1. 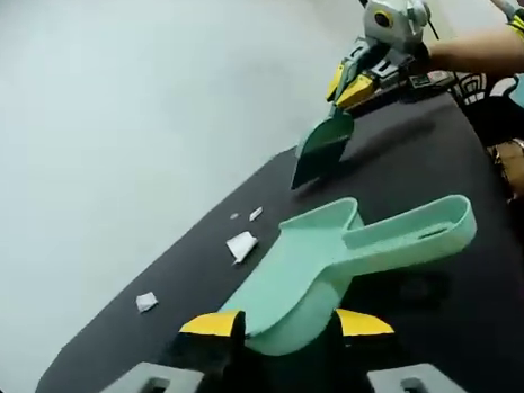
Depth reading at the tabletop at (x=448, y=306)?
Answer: approximately 78mm
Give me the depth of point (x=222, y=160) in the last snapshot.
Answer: approximately 817mm
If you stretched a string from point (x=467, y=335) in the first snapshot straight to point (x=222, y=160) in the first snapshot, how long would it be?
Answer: approximately 812mm
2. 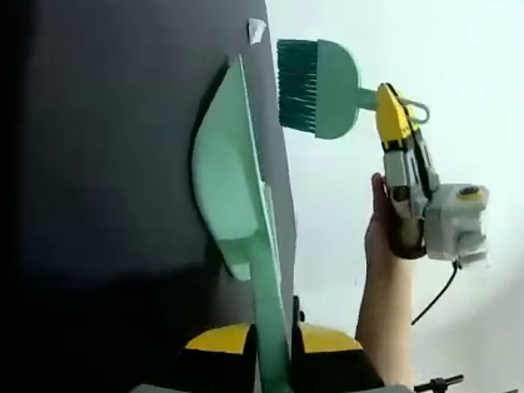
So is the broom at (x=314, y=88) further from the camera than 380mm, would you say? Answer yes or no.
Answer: no
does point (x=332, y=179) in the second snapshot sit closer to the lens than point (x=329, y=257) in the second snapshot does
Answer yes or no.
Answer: yes
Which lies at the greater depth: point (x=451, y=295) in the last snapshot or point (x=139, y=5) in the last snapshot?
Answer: point (x=451, y=295) in the last snapshot
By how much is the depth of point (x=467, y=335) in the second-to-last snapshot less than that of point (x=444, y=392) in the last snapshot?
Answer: 572mm
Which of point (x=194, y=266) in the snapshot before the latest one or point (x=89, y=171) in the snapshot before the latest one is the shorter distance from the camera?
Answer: point (x=194, y=266) in the snapshot before the latest one
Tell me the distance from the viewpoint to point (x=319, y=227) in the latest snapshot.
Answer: approximately 953mm
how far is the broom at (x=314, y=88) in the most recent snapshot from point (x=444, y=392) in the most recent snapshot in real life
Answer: approximately 1154mm
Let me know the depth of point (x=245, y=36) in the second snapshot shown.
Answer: approximately 253mm
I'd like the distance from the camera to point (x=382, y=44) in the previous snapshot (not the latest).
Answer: approximately 254mm
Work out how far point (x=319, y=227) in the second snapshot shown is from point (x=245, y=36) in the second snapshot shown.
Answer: approximately 791mm
